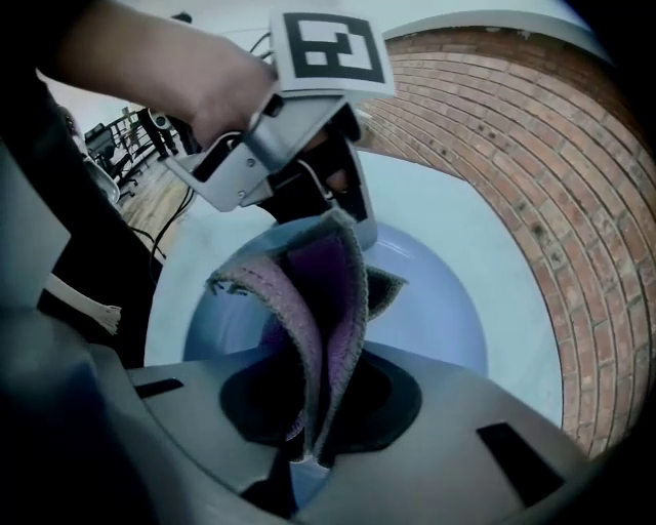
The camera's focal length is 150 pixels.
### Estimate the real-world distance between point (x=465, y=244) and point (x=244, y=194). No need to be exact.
roughly 34 centimeters

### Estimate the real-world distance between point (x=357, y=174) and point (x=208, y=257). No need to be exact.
roughly 16 centimeters

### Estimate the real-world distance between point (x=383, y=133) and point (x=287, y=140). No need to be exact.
roughly 128 centimeters

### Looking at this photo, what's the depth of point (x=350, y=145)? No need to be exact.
8 centimeters, roughly.

